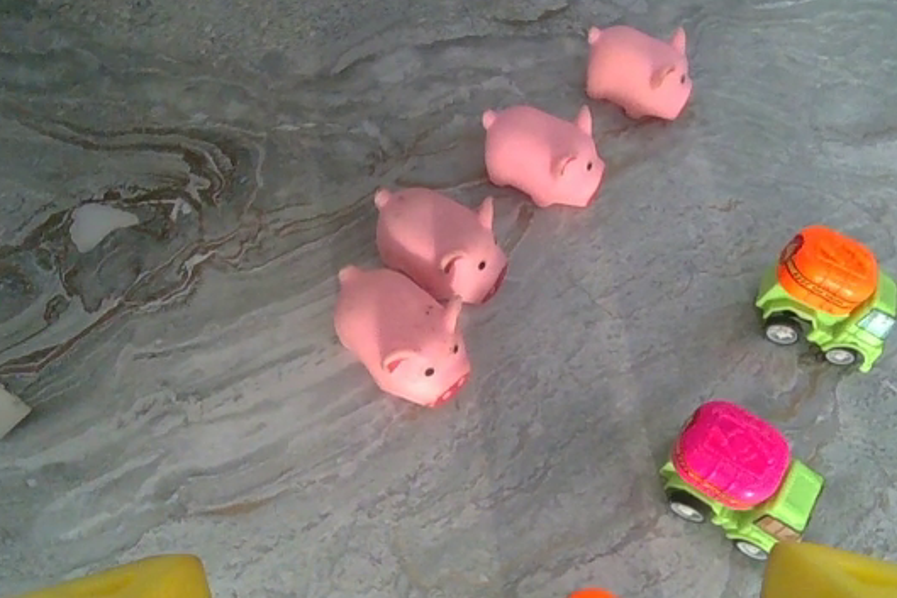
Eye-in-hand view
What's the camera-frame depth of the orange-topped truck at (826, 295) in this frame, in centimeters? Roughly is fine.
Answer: Around 22 cm.
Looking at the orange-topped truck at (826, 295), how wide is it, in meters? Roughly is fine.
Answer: Close to 0.04 m.
